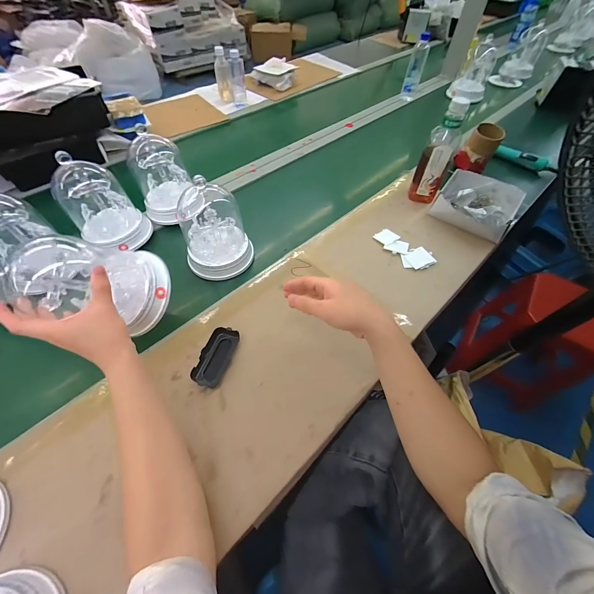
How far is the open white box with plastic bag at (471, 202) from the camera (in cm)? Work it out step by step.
Edges: (443, 188), (514, 219)
True span ≈ 21.1 cm
Apparent span = sqrt((514 - 443)^2 + (219 - 188)^2) = 77 px
Focal length ≈ 270 px
Distance from the camera = focal length * true span / apparent span = 270 * 21.1 / 77 = 74.0 cm
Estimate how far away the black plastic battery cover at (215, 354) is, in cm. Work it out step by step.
Edges: (230, 328), (201, 386)
True span ≈ 11.8 cm
Apparent span = sqrt((230 - 201)^2 + (386 - 328)^2) = 65 px
Distance from the camera = focal length * true span / apparent span = 270 * 11.8 / 65 = 49.0 cm
